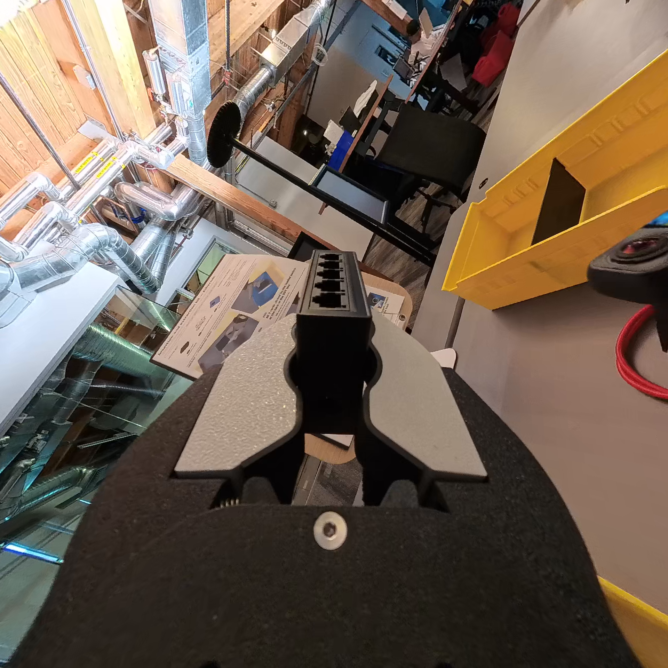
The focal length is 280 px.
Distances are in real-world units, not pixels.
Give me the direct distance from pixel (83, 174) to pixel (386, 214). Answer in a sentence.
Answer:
The distance from pixel (83, 174) to pixel (386, 214) is 281.0 cm.
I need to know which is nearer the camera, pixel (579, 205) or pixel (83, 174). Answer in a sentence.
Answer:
Checking pixel (579, 205) against pixel (83, 174), the one with less depth is pixel (579, 205).
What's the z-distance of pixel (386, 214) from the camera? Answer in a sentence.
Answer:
From the viewpoint of this photo, pixel (386, 214) is 109.0 cm away.
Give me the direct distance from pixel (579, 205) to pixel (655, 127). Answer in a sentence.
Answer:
The 3D distance between pixel (579, 205) and pixel (655, 127) comes to 10.3 cm.
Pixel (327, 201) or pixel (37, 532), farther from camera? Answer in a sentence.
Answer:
As for pixel (327, 201) and pixel (37, 532), the farther away is pixel (37, 532).
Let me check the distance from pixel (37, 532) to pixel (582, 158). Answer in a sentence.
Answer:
Taking depth into account, pixel (37, 532) and pixel (582, 158) are 672.8 cm apart.
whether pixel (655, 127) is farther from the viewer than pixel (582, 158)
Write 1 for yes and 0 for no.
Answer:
0
